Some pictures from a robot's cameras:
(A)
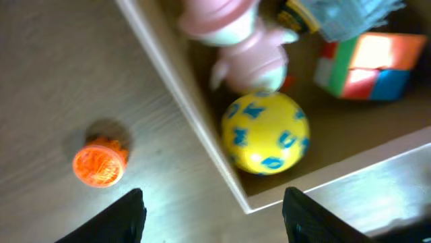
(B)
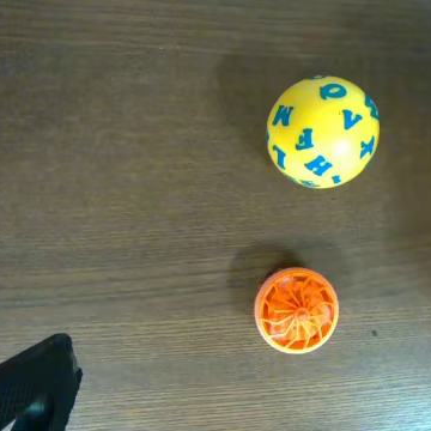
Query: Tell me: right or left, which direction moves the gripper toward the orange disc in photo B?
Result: Right.
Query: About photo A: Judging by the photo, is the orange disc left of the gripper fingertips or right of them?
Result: Left.
